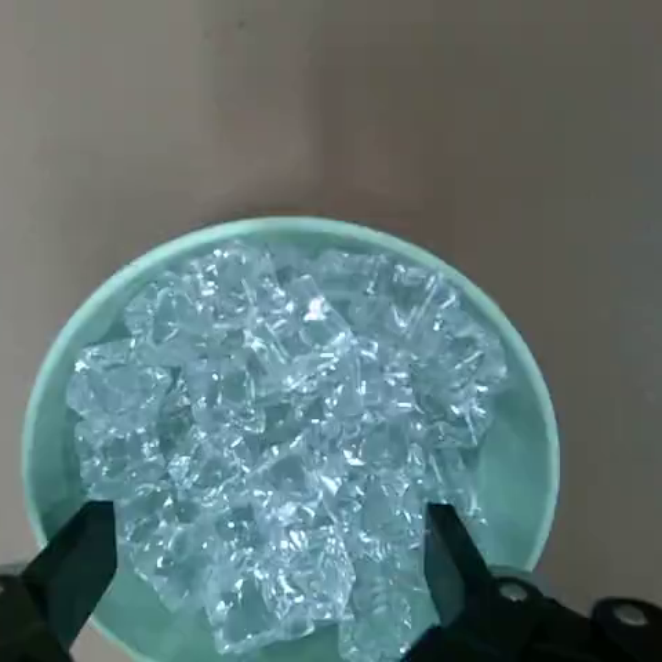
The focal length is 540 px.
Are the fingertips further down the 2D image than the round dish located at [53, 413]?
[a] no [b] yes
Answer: b
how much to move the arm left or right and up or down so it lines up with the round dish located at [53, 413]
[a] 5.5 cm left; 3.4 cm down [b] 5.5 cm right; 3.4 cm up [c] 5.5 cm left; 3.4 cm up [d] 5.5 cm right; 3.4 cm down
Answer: c
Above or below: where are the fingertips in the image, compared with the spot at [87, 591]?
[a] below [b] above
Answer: b
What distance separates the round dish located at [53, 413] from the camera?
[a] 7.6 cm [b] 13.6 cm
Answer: b
